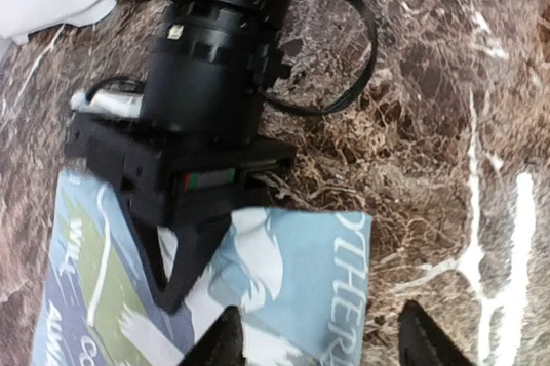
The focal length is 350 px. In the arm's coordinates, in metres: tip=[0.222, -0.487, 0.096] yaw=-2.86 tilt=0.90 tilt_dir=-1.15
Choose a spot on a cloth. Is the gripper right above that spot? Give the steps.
Cloth: pixel (292, 270)
Spot straight below the gripper: (342, 313)
Offset right in the picture ~ -0.020 m
Offset up in the picture ~ 0.019 m
Picture right, in the arm's axes = (cos(yaw), sin(yaw)) = (cos(-2.86), sin(-2.86)) = (-0.961, -0.278)
Picture up, in the arm's axes = (-sin(yaw), cos(yaw)) = (0.278, -0.961)
Move = offset right * picture right + offset up * picture up = -0.020 * (-0.961, -0.278) + 0.019 * (0.278, -0.961) = (0.025, -0.013) m
Target = tip + move = (0.222, -0.487) + (0.025, -0.013) = (0.247, -0.500) m
Length of the move = sqrt(0.025**2 + (-0.013)**2) = 0.028 m
Lined up (within 0.02 m)? 0.028 >= 0.02, so no
